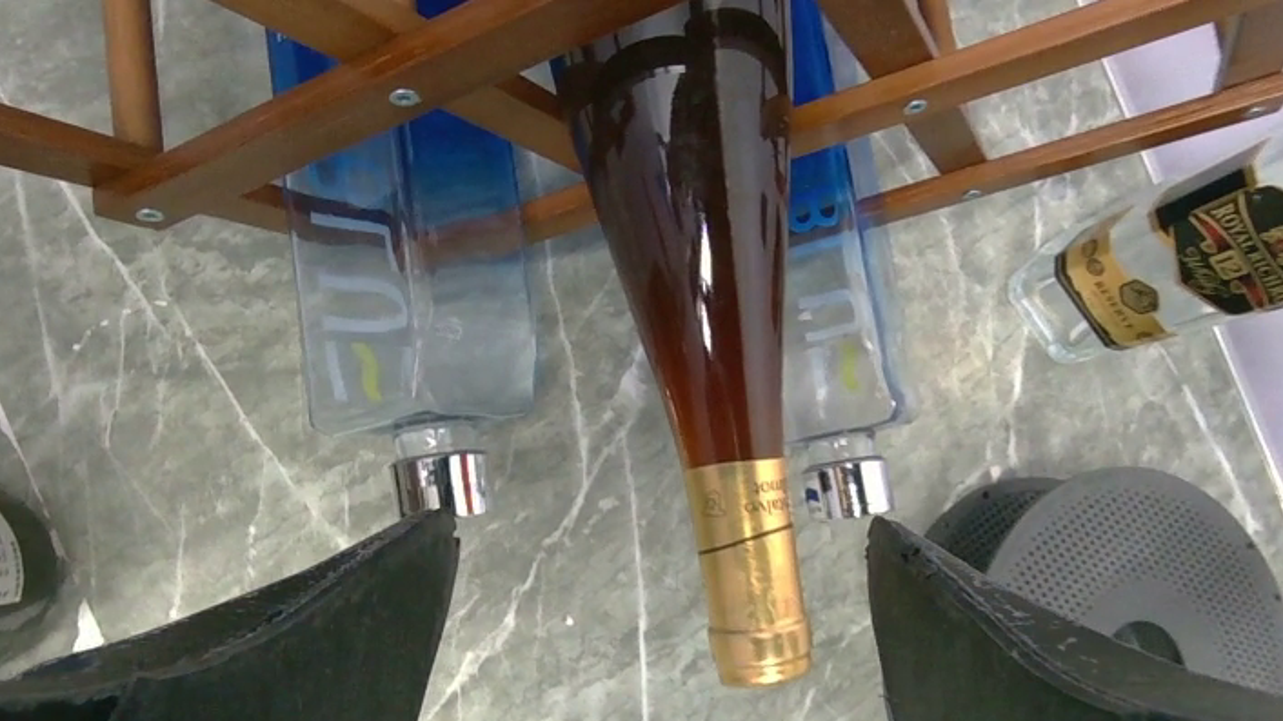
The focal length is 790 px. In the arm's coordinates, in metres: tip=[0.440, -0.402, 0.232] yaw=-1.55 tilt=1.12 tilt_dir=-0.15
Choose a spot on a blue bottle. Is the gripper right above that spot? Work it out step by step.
Blue bottle: at (402, 207)
Where the gripper would land: (519, 569)
Offset right in the picture: about -0.058 m
Offset up in the picture: about 0.126 m
Picture right, in the arm's axes = (cos(yaw), sin(yaw)) = (cos(-1.55), sin(-1.55)) = (0.021, -1.000)
Picture up, in the arm's axes = (-sin(yaw), cos(yaw)) = (1.000, 0.021)
Move = offset right * picture right + offset up * picture up = -0.058 * (0.021, -1.000) + 0.126 * (1.000, 0.021) = (0.125, 0.061) m
New position = tip + move = (0.440, -0.402) + (0.125, 0.061) = (0.565, -0.341) m
Distance to move = sqrt(0.125^2 + 0.061^2) = 0.139 m
Lined up (within 0.02 m)? 0.139 >= 0.02, so no
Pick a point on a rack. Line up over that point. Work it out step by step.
Rack: at (446, 62)
Where the gripper would land: (519, 569)
Offset right in the picture: about -0.047 m
Offset up in the picture: about 0.114 m
Picture right, in the arm's axes = (cos(yaw), sin(yaw)) = (cos(-1.55), sin(-1.55)) = (0.021, -1.000)
Picture up, in the arm's axes = (-sin(yaw), cos(yaw)) = (1.000, 0.021)
Move = offset right * picture right + offset up * picture up = -0.047 * (0.021, -1.000) + 0.114 * (1.000, 0.021) = (0.113, 0.049) m
New position = tip + move = (0.440, -0.402) + (0.113, 0.049) = (0.553, -0.353) m
Distance to move = sqrt(0.113^2 + 0.049^2) = 0.123 m
Lined up already (within 0.02 m)? 0.123 >= 0.02, so no
